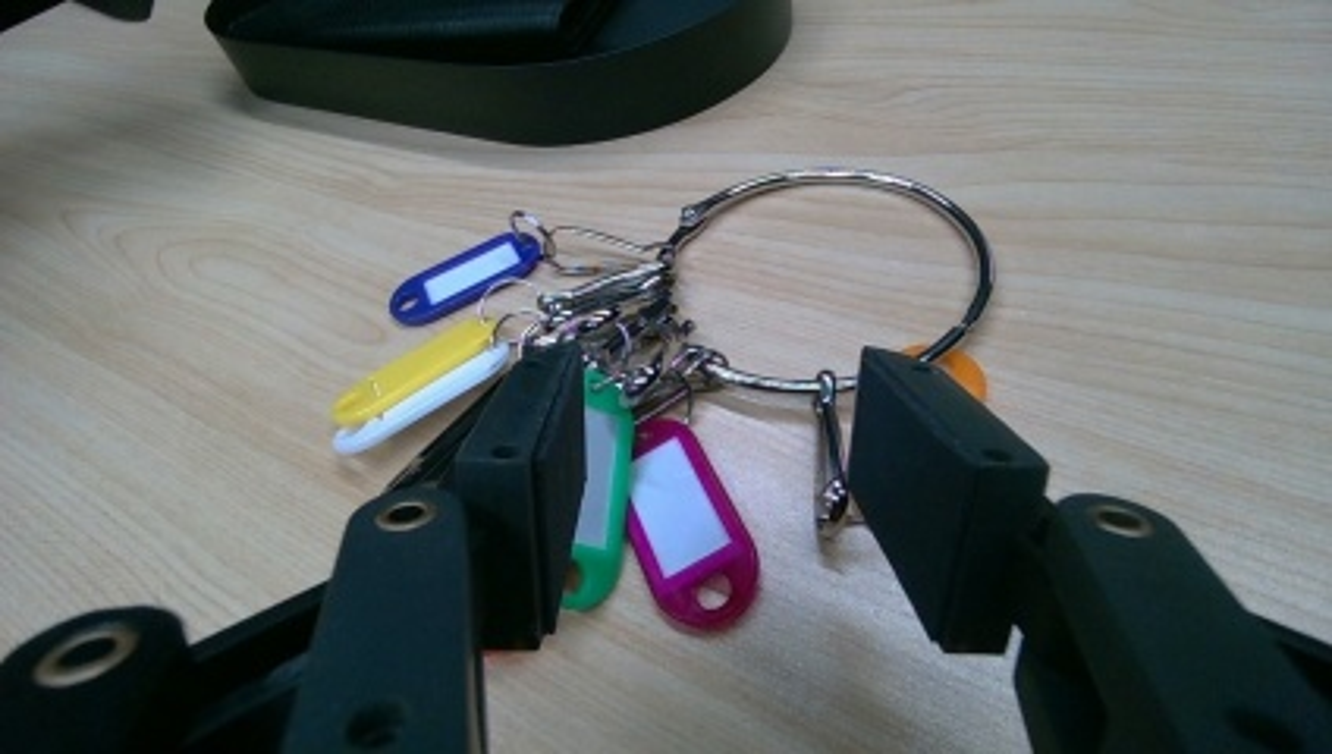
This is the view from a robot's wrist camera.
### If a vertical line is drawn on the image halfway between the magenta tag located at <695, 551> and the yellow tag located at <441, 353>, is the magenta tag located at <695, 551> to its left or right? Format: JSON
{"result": "right"}

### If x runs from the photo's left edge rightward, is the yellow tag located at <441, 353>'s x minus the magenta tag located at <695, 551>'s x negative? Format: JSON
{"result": "yes"}

